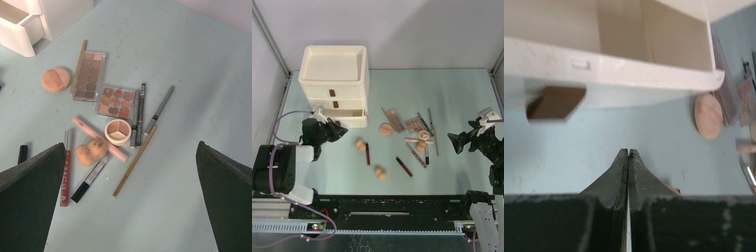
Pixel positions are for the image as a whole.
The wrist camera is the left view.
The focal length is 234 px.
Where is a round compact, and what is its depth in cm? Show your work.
Location: (117, 131)
Opposite edges: (105, 126), (129, 137)
Span in the image = sqrt((129 - 105)**2 + (137 - 126)**2) = 26 px
Real span ~ 5.0 cm
Depth = focal length * real span / span in the image = 234 * 5.0 / 26 = 45.0 cm
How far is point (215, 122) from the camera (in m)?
0.468
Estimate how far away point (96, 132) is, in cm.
43.3
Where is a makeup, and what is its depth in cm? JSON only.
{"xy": [116, 100], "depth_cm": 47.3}
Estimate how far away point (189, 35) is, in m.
0.584
